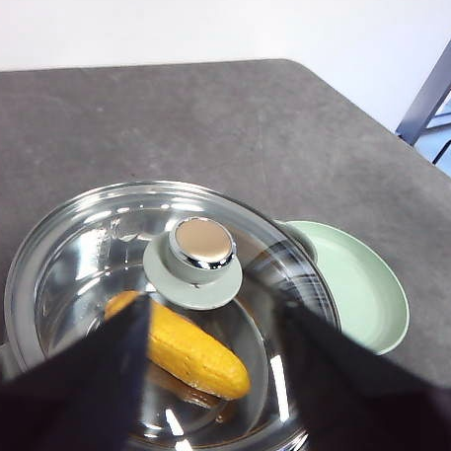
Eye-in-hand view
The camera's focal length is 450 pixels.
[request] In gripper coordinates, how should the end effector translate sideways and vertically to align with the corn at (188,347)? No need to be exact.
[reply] Shift 2 cm left and 13 cm down.
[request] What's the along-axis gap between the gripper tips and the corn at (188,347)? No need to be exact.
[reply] Something like 15 cm.
